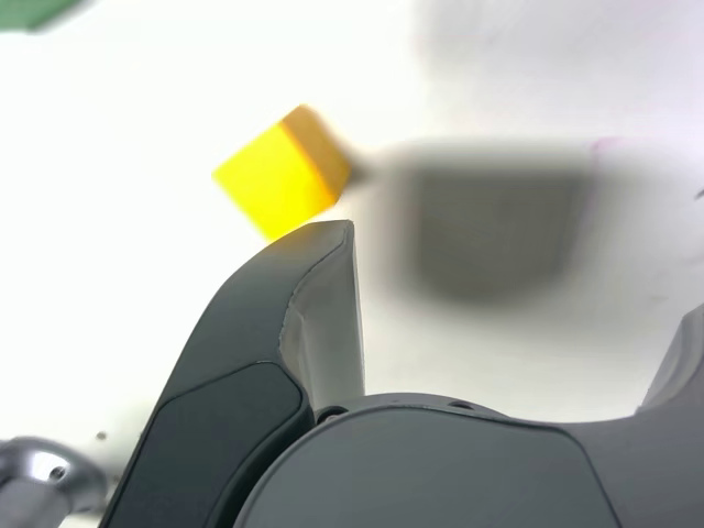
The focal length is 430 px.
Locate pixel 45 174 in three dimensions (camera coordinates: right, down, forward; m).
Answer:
(-0.172, -0.051, 0.241)

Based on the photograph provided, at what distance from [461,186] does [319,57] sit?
0.290 feet

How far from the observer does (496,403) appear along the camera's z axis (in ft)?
0.922

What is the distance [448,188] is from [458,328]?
88mm

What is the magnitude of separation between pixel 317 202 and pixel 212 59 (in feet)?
0.279

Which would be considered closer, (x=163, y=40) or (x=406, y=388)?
(x=163, y=40)

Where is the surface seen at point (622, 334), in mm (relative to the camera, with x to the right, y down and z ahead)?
(154, 40, 239)

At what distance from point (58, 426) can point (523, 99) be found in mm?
439

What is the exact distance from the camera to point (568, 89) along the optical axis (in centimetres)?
18.0

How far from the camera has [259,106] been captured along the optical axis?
0.666 feet

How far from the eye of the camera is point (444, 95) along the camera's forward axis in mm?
189

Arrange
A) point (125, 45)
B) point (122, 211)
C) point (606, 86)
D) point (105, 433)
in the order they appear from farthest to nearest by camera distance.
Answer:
point (105, 433) → point (122, 211) → point (125, 45) → point (606, 86)

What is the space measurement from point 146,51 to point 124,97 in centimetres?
2.7

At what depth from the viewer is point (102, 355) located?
0.316 meters

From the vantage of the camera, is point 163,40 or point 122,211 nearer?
point 163,40

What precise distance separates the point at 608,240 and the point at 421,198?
95 millimetres

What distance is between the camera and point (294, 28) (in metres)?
0.183

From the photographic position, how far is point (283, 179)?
177 millimetres

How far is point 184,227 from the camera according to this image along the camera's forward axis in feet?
0.806

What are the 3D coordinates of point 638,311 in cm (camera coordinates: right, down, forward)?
(15.7, 2.6, 23.0)

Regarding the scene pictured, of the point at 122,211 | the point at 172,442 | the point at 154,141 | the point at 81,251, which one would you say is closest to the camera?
the point at 172,442

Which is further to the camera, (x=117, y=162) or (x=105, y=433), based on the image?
(x=105, y=433)

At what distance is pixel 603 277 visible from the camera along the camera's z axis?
0.223m
